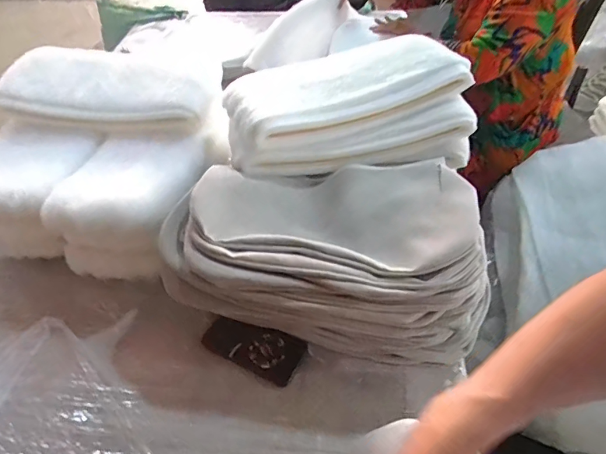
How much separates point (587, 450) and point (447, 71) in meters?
1.05

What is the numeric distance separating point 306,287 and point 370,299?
9.1 centimetres

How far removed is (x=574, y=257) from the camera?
1010 millimetres

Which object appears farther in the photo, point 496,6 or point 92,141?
point 496,6

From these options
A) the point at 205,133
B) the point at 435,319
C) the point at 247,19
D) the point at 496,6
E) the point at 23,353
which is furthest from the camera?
the point at 247,19

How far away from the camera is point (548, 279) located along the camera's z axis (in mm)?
1027

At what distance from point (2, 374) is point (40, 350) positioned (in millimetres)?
63

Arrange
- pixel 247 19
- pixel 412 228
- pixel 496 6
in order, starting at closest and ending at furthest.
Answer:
pixel 412 228 → pixel 496 6 → pixel 247 19

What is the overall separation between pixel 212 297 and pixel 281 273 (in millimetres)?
123

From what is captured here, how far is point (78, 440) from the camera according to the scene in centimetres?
64.4

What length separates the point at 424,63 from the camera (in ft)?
2.68

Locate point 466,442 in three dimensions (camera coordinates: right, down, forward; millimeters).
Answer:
(127, 167, 344)

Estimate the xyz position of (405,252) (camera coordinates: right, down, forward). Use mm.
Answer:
(147, 36, 636)

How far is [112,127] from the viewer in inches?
35.89

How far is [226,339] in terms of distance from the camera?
0.72 metres

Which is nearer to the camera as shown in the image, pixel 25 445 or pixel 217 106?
pixel 25 445

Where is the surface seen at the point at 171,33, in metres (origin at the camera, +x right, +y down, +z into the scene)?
(-0.436, -0.643, 1.474)

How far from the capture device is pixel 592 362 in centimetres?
33.6

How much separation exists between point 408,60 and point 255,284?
0.51 metres

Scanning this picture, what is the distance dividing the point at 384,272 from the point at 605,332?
0.31 meters

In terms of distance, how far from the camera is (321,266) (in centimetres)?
62.2

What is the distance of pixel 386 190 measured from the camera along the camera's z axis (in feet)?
2.44

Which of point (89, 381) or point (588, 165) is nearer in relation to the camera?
point (89, 381)
